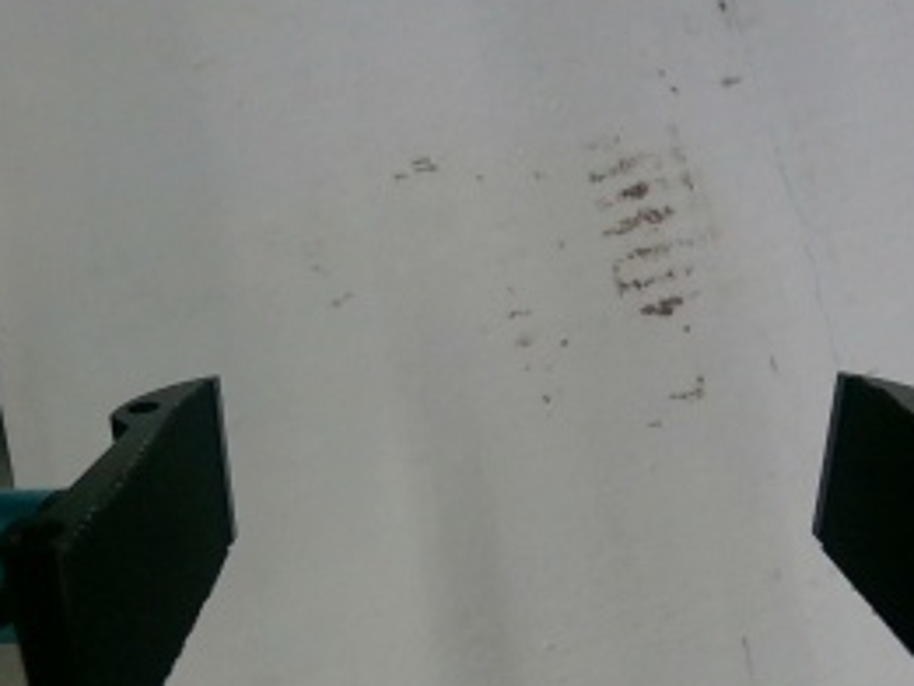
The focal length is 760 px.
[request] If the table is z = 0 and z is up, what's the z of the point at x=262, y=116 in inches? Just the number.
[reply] 0.0
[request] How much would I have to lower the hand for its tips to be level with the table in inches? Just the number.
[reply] 6.4
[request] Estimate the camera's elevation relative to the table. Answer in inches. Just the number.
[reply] 10.8
